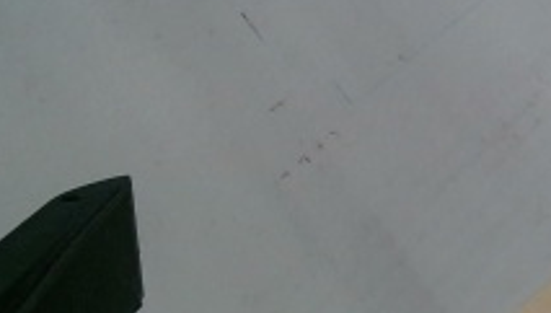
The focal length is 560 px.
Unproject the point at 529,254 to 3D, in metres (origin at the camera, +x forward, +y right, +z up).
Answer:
(0.249, 0.117, -0.045)

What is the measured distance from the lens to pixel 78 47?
0.859ft

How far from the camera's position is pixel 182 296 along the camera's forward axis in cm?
25.0

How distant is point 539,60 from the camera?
25.8cm

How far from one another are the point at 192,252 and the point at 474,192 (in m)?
0.130

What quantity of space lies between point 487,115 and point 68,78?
191mm

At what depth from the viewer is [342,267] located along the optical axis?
0.819 feet

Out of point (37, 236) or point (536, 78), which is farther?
point (536, 78)

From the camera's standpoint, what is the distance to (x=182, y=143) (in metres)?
0.257

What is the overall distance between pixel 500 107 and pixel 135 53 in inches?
6.68

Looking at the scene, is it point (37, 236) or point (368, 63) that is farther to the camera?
point (368, 63)

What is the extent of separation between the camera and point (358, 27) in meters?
0.261

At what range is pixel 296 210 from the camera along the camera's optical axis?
25.3cm

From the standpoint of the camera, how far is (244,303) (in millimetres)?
249

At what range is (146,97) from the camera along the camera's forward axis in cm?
25.9

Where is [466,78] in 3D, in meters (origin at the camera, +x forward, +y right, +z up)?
(0.258, 0.090, 0.036)

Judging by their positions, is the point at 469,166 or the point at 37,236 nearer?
the point at 37,236

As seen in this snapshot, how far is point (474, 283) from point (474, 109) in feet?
0.263

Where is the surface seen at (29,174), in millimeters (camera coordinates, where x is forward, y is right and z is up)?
(256, -107, -8)

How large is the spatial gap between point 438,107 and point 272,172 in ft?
0.270

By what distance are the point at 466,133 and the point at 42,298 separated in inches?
8.75
